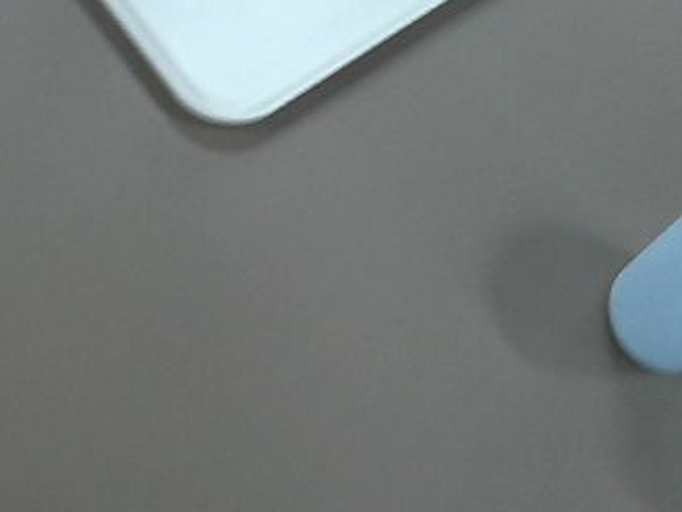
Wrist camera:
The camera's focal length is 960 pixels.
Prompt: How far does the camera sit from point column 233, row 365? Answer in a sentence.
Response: The depth is 0.430 m.

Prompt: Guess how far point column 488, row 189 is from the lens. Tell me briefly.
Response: Approximately 0.509 m.

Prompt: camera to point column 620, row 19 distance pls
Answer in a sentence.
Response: The camera is 0.584 m from point column 620, row 19.

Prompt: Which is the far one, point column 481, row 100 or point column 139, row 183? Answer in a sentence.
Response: Point column 481, row 100 is more distant.

